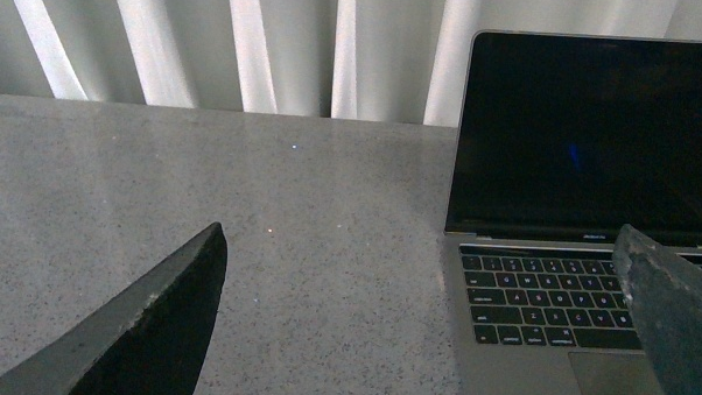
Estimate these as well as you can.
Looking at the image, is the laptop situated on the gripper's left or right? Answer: right
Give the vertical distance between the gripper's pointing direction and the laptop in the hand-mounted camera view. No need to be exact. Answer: 247 millimetres down
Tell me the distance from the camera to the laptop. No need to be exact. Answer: around 463 millimetres
